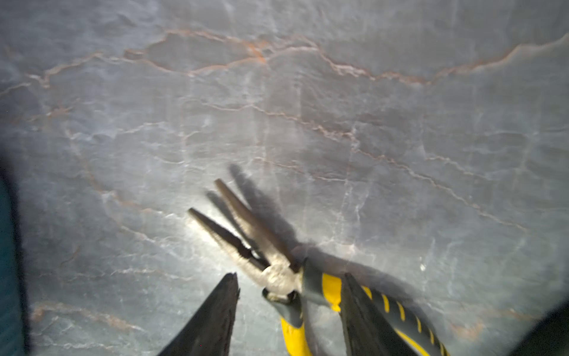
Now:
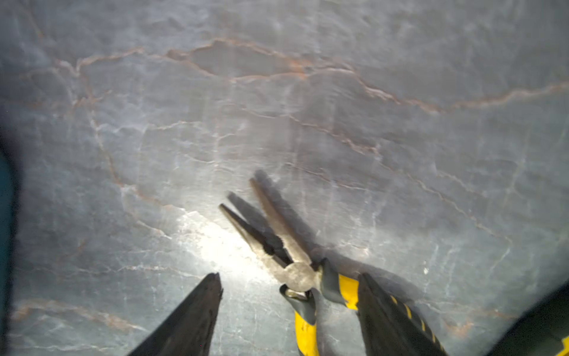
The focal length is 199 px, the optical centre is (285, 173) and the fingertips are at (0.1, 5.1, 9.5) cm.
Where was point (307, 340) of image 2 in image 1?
[294, 343]
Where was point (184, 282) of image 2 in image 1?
[172, 284]
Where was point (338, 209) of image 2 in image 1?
[317, 203]
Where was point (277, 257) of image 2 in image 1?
[253, 260]
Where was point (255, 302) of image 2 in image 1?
[242, 303]
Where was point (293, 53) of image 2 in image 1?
[249, 35]
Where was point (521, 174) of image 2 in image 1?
[534, 150]
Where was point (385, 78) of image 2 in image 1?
[354, 51]
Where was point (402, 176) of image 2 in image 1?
[385, 163]
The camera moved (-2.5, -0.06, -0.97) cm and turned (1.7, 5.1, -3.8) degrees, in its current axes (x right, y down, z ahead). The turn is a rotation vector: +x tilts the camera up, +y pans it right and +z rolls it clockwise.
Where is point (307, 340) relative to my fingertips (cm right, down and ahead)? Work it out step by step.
Match in image 1: (294, 343)
Lens distortion: small
Corrected for the turn = (294, 343) rotated by (-1.7, -5.1, 3.8) degrees = (264, 354)
Disparity in x = 264 - 307 = -43 px
Pixels from centre = 264 - 285 = -21 px
Depth = (focal length · move right - pixels from centre · move ahead) / disparity = (199 · (-2.5) - (-21) · (-0.97)) / (-43) = (-497.5 - 20.37) / (-43) = -517.87 / (-43) = 12.0 cm
Right of the camera ≈ 1.3 cm
Down from the camera ≈ 9.4 cm
From the fingertips = (right, down, depth) - fingertips = (1.3, 9.4, 12.0) - (0.1, 5.1, 9.5) = (1.2, 4.3, 2.5) cm
If I closed now, would that point be between the fingertips? no
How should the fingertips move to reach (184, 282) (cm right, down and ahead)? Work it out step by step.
Match in image 1: (172, 284)
Lens distortion: small
Corrected for the turn = (172, 284) rotated by (-1.7, -5.1, 3.8) degrees = (137, 290)
Disparity in x = 137 - 184 = -47 px
Pixels from centre = 137 - 285 = -148 px
Depth = (focal length · move right - pixels from centre · move ahead) / disparity = (199 · (-2.5) - (-148) · (-0.97)) / (-47) = (-497.5 - 143.56) / (-47) = -641.06 / (-47) = 13.6 cm
Right of the camera ≈ -6.9 cm
Down from the camera ≈ 6.9 cm
From the fingertips = (right, down, depth) - fingertips = (-6.9, 6.9, 13.6) - (0.1, 5.1, 9.5) = (-7.0, 1.8, 4.1) cm
If I closed now, would that point be between the fingertips? no
